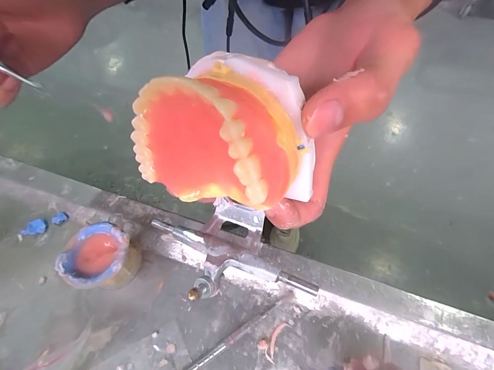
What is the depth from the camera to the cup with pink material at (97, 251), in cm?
19.2
